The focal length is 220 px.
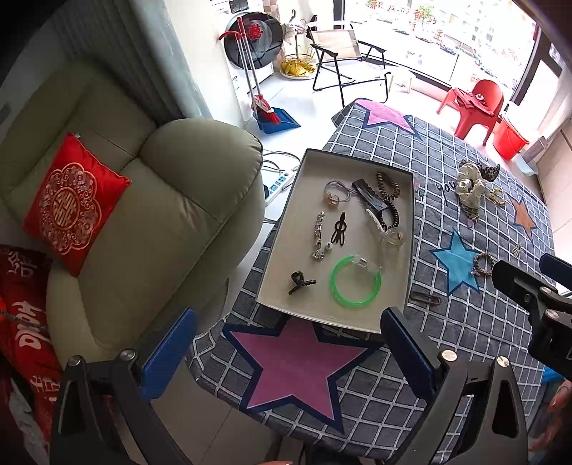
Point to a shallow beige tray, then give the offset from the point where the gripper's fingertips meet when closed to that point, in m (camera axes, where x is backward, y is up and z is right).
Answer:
(293,229), offset (-0.232, 0.059, 0.009)

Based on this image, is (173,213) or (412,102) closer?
(173,213)

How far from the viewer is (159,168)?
0.582 metres

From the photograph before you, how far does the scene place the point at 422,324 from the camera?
0.288 m

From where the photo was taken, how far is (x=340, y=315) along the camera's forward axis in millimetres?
306

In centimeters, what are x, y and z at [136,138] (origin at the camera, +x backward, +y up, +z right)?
(-66.7, 43.3, -61.8)

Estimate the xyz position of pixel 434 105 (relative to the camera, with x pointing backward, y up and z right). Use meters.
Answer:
(-1.328, 1.220, 1.288)

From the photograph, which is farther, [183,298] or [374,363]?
[183,298]

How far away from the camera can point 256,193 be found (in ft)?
2.093

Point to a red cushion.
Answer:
(72, 204)

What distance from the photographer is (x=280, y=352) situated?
0.971 ft

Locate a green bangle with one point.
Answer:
[355,281]

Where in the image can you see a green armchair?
[154, 222]

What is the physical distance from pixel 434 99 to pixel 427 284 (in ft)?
6.843

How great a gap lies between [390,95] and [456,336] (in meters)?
1.847

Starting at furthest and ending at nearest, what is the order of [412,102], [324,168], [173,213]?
[412,102] > [173,213] > [324,168]

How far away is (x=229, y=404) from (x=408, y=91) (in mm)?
2267

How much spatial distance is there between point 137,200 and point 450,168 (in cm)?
84.8

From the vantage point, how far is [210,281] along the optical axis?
670 millimetres

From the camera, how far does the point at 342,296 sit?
1.032 feet

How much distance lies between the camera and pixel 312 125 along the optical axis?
4.134ft
